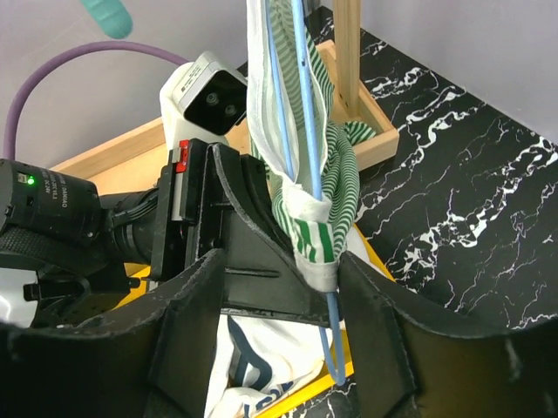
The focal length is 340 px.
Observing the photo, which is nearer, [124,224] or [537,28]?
[124,224]

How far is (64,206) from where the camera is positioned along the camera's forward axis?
211 millimetres

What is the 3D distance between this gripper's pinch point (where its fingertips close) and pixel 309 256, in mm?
14

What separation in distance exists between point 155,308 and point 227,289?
4.68 inches

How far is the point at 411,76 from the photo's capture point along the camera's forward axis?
1.976ft

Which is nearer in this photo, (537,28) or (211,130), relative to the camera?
(211,130)

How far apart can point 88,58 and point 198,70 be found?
437mm

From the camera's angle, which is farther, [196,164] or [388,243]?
[388,243]

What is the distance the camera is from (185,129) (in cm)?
21.9

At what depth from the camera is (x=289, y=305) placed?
18.2 centimetres

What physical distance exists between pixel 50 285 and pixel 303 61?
23.9 cm

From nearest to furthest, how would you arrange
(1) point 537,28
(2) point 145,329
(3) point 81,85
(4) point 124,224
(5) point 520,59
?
(2) point 145,329 < (4) point 124,224 < (1) point 537,28 < (5) point 520,59 < (3) point 81,85

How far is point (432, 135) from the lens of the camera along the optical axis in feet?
1.793

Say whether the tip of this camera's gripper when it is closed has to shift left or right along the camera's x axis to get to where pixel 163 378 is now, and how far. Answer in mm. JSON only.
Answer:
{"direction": "left", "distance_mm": 24}

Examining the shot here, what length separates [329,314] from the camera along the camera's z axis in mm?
172

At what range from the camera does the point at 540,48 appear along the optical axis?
0.433 meters

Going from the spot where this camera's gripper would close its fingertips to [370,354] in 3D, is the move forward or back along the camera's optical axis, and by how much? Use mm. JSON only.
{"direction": "back", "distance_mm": 59}

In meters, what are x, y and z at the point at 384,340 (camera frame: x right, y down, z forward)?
(0.024, 0.030, 0.079)

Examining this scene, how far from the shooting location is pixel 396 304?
0.278 ft

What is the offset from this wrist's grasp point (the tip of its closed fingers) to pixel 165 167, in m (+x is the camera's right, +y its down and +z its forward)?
(-0.070, -0.047, 0.060)

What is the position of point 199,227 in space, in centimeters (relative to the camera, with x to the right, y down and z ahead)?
(-4.9, 0.9, 20.1)

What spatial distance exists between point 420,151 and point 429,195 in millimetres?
79

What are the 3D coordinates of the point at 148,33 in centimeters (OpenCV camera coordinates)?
(-22.3, -29.8, 56.2)

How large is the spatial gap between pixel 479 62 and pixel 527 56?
71 millimetres

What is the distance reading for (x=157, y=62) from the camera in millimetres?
605

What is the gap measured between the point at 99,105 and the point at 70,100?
0.048 metres

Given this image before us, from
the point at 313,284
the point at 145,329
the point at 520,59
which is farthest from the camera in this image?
the point at 520,59
